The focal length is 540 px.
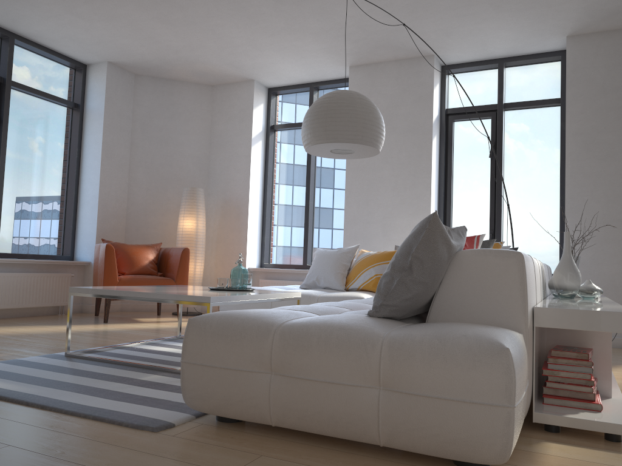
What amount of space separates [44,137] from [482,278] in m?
5.68

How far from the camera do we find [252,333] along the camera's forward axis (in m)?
2.00

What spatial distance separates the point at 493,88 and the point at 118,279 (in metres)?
4.54

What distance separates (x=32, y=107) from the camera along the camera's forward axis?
607cm

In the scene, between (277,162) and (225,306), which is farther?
(277,162)

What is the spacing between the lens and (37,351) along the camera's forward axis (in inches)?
142

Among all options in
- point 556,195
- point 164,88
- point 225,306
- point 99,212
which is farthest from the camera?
point 164,88

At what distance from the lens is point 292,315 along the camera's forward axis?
7.16 ft

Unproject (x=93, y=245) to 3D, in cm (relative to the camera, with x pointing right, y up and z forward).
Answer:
(-254, -15, 631)

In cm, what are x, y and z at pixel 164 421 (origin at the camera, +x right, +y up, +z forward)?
(-56, -72, 207)

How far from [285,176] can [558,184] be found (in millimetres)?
3291

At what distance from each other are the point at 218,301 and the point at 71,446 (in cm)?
128

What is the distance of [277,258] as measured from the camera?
707 cm

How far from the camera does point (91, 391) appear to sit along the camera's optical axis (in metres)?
2.50

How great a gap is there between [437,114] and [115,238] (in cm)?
409

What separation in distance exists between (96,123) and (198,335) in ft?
16.9

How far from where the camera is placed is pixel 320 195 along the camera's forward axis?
687 centimetres

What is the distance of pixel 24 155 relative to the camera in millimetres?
5984

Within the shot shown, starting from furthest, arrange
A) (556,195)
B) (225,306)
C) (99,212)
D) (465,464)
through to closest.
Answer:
(99,212)
(556,195)
(225,306)
(465,464)

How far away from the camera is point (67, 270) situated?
612 centimetres

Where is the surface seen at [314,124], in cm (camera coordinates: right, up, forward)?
(2, 74, 365)

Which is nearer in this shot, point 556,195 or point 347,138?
point 347,138

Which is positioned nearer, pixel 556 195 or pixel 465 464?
pixel 465 464
